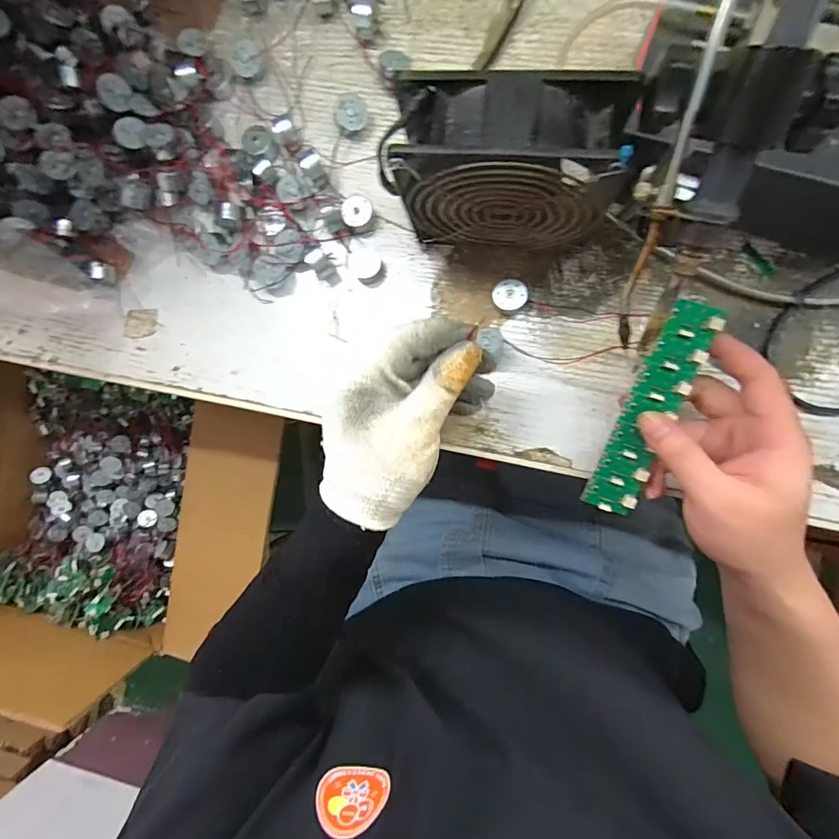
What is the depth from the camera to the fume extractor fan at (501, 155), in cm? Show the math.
Opposite edges: (377, 160), (627, 160)
Physical size across the view ~ 15.0 cm
Size in the image = 627 - 377 = 250 px
Focal length ~ 430 px
Distance = focal length * physical size / size in the image = 430 * 15.0 / 250 = 25.8 cm
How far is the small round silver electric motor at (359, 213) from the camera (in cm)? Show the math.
Opposite edges: (355, 195), (355, 231)
Physical size across the view ~ 2.7 cm
Size in the image = 231 - 195 = 36 px
Distance = focal length * physical size / size in the image = 430 * 2.7 / 36 = 32.2 cm
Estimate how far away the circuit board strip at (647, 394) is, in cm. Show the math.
Opposite edges: (703, 301), (600, 511)
Physical size across the view ~ 14.5 cm
Size in the image = sqrt((703 - 600)**2 + (511 - 301)**2) = 234 px
Distance = focal length * physical size / size in the image = 430 * 14.5 / 234 = 26.6 cm
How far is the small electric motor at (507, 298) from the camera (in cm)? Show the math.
Opposite edges: (490, 296), (529, 296)
Physical size across the view ~ 2.8 cm
Size in the image = 529 - 490 = 39 px
Distance = focal length * physical size / size in the image = 430 * 2.8 / 39 = 30.9 cm
